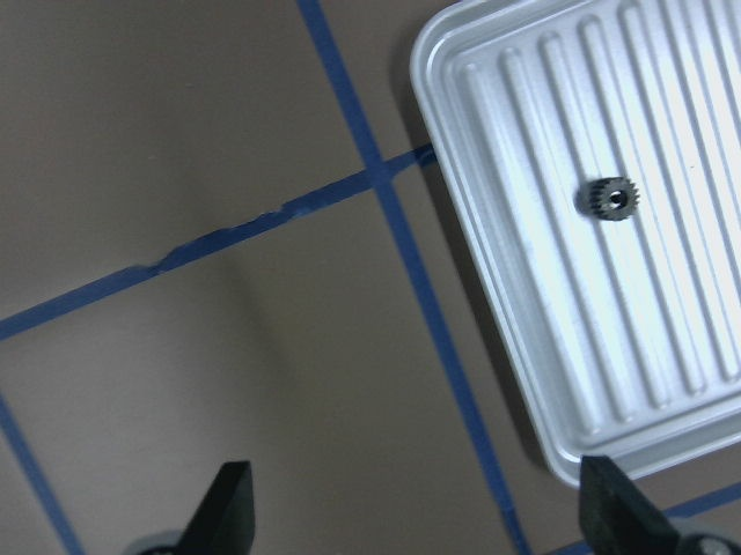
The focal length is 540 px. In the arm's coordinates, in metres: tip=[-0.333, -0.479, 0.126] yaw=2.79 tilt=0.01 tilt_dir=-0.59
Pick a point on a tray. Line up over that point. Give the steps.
Tray: pixel (648, 348)
Going straight down, the gripper lands at: (398, 358)
Gap right in the picture ≈ 0.133 m
Gap up in the picture ≈ 0.002 m
Picture right, in the arm's axes = (cos(yaw), sin(yaw)) = (cos(2.79), sin(2.79)) = (-0.939, 0.344)
Picture up, in the arm's axes = (-sin(yaw), cos(yaw)) = (-0.344, -0.939)
Move = gap right × picture right + gap up × picture up = 0.133 × (-0.939, 0.344) + 0.002 × (-0.344, -0.939) = (-0.126, 0.044) m
Target = tip + move = (-0.333, -0.479) + (-0.126, 0.044) = (-0.459, -0.435) m
Length of the move = √((-0.126)² + 0.044²) = 0.133 m
Lined up before the move (within 0.02 m)? 0.133 ≥ 0.02, so no
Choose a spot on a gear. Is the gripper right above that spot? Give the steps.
Gear: pixel (610, 197)
Going straight down, the gripper lands at: (398, 358)
Gap right in the picture ≈ 0.105 m
Gap up in the picture ≈ 0.082 m
Picture right, in the arm's axes = (cos(yaw), sin(yaw)) = (cos(2.79), sin(2.79)) = (-0.939, 0.344)
Picture up, in the arm's axes = (-sin(yaw), cos(yaw)) = (-0.344, -0.939)
Move = gap right × picture right + gap up × picture up = 0.105 × (-0.939, 0.344) + 0.082 × (-0.344, -0.939) = (-0.127, -0.041) m
Target = tip + move = (-0.333, -0.479) + (-0.127, -0.041) = (-0.460, -0.520) m
Length of the move = √((-0.127)² + (-0.041)²) = 0.133 m
Lined up (within 0.02 m)? 0.133 ≥ 0.02, so no
